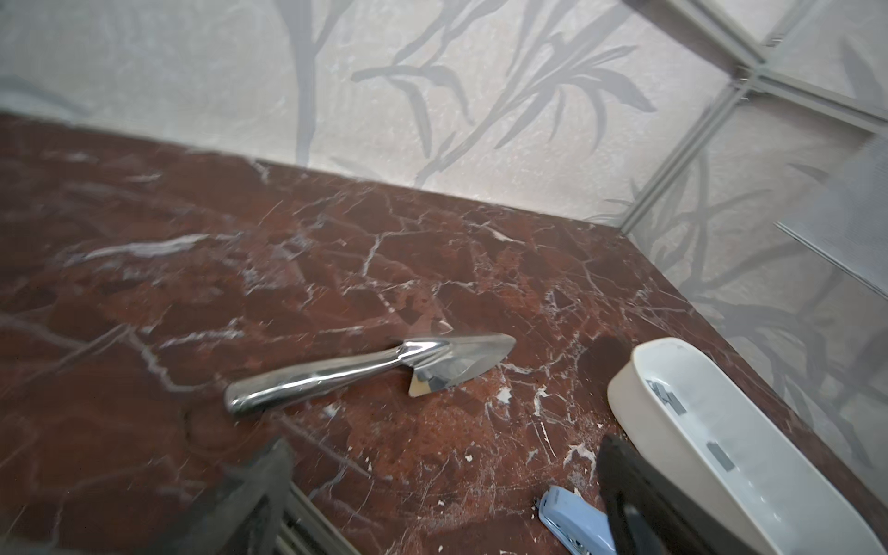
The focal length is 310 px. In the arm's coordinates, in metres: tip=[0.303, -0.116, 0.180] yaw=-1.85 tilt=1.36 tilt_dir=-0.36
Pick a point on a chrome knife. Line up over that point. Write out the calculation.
Chrome knife: pixel (370, 373)
Where the gripper would land: below the picture
Gap right in the picture ≈ -0.008 m
Gap up in the picture ≈ 0.117 m
Picture right, in the arm's axes = (cos(yaw), sin(yaw)) = (cos(-1.85), sin(-1.85)) = (-0.276, -0.961)
Picture up, in the arm's axes = (-sin(yaw), cos(yaw)) = (0.961, -0.276)
Move = gap right · picture right + gap up · picture up = -0.008 · (-0.276, -0.961) + 0.117 · (0.961, -0.276) = (0.115, -0.025) m
Target = tip + move = (0.303, -0.116) + (0.115, -0.025) = (0.418, -0.141) m
Distance to move = √(0.115² + (-0.025)²) = 0.118 m
Lined up to begin with (within 0.02 m)? 0.118 ≥ 0.02, so no
